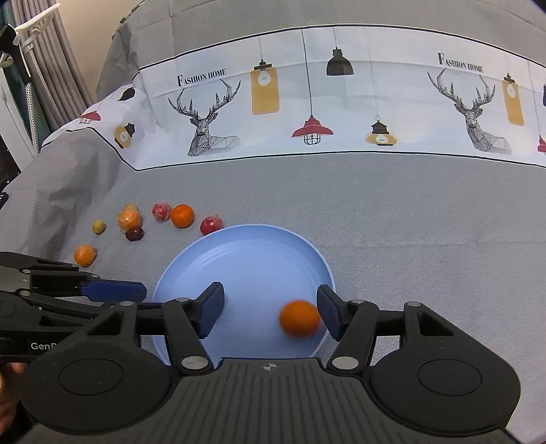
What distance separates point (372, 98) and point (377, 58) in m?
0.096

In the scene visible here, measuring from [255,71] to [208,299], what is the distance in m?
0.545

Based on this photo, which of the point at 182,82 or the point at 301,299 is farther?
the point at 182,82

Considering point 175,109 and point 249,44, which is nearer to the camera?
point 249,44

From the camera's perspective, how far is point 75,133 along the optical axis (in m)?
0.424

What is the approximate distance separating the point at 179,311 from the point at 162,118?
25.48 inches

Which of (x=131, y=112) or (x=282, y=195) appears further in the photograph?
(x=131, y=112)

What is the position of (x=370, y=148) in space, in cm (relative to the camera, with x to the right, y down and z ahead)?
(18.1, -14.7, 42.8)

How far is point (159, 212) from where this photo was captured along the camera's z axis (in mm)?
388

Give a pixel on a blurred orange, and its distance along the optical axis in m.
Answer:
(299, 318), 0.223 m

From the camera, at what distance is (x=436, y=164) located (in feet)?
1.213

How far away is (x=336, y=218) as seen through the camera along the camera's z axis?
1.098 ft

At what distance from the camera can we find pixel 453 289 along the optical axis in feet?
0.741

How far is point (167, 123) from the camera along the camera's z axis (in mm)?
592

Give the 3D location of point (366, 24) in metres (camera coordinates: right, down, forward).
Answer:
(0.205, -0.438, 0.389)

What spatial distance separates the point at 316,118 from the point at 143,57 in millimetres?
484

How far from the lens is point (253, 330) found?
0.804ft

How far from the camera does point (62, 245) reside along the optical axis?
38.0cm
